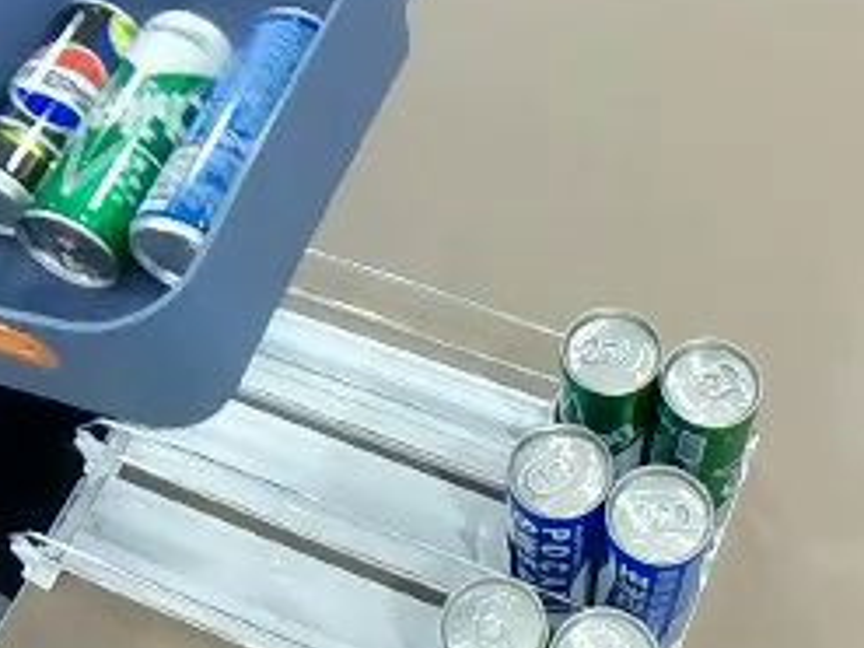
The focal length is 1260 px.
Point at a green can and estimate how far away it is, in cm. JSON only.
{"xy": [711, 390], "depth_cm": 61.3}
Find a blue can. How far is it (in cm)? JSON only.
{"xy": [176, 218], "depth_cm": 50.3}
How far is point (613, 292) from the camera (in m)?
0.809
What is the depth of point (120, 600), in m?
0.739
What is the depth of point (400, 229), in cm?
84.3
